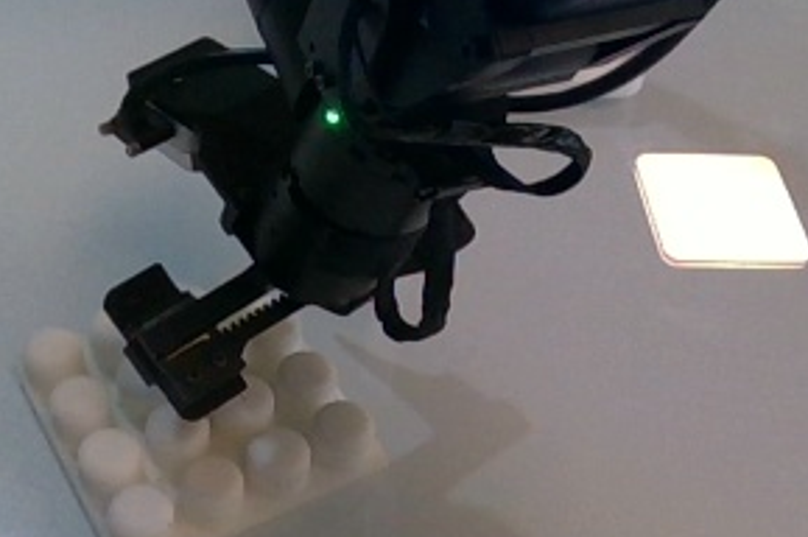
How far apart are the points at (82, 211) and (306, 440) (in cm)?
21.8
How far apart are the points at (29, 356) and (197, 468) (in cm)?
10.7
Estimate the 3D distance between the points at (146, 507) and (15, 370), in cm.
10.9
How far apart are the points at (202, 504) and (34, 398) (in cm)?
10.2
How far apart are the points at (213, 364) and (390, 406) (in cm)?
12.8
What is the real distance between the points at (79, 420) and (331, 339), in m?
0.129
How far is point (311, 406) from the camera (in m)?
0.487
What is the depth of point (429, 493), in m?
0.499
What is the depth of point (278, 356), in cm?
49.7
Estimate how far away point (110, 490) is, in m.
0.464
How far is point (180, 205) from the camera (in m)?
0.435
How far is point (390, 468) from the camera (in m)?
0.483
